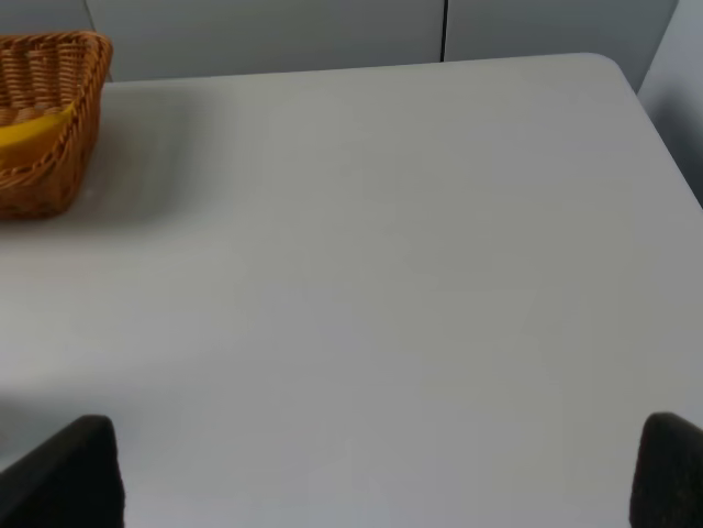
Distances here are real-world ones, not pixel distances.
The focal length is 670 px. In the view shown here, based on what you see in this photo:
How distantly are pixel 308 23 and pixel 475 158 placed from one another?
0.274m

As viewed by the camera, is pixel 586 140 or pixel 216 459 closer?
pixel 216 459

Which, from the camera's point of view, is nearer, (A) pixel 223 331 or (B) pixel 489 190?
(A) pixel 223 331

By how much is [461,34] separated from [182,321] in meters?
0.466

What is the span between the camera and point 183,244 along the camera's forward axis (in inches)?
19.71

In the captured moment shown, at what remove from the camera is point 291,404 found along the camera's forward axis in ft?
1.349

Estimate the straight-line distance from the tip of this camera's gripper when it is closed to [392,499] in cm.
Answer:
27.2

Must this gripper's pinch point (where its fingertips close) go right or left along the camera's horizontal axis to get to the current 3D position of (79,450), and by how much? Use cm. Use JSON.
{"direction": "left", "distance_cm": 4.7}

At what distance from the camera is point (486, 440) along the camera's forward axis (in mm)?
395

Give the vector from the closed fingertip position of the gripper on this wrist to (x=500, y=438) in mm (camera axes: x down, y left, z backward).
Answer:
(72, -84, -276)

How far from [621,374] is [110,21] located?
23.95 inches

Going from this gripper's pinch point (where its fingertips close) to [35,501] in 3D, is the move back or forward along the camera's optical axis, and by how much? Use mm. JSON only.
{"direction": "back", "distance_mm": 23}

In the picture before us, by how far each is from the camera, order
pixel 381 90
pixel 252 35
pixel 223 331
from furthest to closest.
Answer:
pixel 252 35 > pixel 381 90 > pixel 223 331

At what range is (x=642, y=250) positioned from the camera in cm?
49.5

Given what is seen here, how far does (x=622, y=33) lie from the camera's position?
73.8 cm

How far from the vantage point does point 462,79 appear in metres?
0.643

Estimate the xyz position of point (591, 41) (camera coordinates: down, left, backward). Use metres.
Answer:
(-0.247, -0.261, -0.744)

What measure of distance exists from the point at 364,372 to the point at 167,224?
20.0 centimetres

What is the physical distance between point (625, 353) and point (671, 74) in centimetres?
41.8

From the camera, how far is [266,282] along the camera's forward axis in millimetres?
475

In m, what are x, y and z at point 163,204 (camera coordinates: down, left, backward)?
(-0.049, 0.151, -0.531)

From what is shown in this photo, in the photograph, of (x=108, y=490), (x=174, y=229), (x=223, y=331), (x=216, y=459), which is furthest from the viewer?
(x=174, y=229)

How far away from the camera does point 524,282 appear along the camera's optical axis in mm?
475

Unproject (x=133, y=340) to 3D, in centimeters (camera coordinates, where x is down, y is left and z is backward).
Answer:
(4.9, 14.5, -44.2)

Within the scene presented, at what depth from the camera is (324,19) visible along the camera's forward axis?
71.7 cm

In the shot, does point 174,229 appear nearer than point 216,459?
No

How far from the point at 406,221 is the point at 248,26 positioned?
1.110 ft
